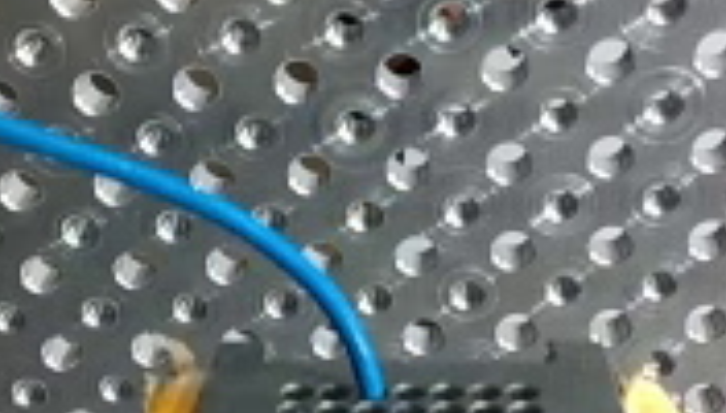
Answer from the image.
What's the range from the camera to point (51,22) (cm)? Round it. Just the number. 24
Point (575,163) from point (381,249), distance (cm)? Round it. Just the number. 4
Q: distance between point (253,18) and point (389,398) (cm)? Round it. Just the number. 13
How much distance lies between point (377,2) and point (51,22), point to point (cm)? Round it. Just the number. 6
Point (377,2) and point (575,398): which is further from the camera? point (377,2)
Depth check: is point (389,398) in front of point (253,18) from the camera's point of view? Yes.
